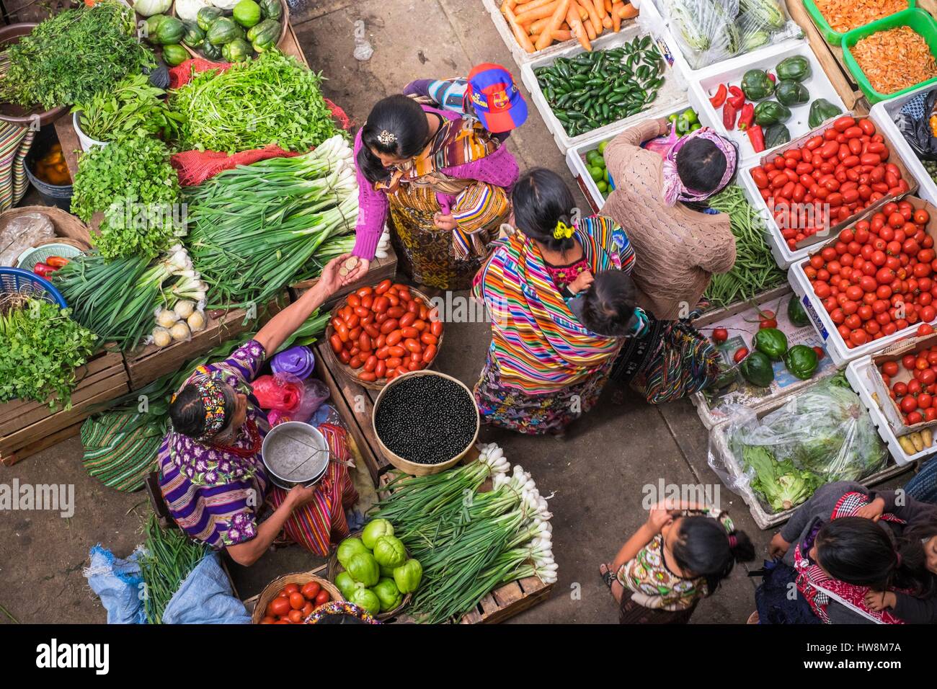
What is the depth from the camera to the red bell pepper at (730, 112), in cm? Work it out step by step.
Opposite edges: (732, 100), (724, 127)
Physical size across the line of sight ≈ 16.1 cm
Size in pixels = sqrt((732 - 724)^2 + (127 - 100)^2) = 28 px
Focal length ≈ 860 px
Depth = focal length * physical size / size in pixels = 860 * 16.1 / 28 = 494.5 cm
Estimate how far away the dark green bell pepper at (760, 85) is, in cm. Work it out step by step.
Opposite edges: (740, 85), (775, 85)
Physical size across the line of sight ≈ 20.7 cm
Size in pixels = 775 - 740 = 35 px
Depth = focal length * physical size / size in pixels = 860 * 20.7 / 35 = 508.6 cm
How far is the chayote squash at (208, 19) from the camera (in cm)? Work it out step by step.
Opposite edges: (199, 27), (218, 8)
Physical size across the line of sight ≈ 15.6 cm
Size in pixels = sqrt((218 - 199)^2 + (27 - 8)^2) = 27 px
Depth = focal length * physical size / size in pixels = 860 * 15.6 / 27 = 496.9 cm
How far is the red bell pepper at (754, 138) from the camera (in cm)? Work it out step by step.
Opposite edges: (752, 125), (762, 151)
Physical size across the line of sight ≈ 16.0 cm
Size in pixels = sqrt((762 - 752)^2 + (151 - 125)^2) = 28 px
Depth = focal length * physical size / size in pixels = 860 * 16.0 / 28 = 491.4 cm
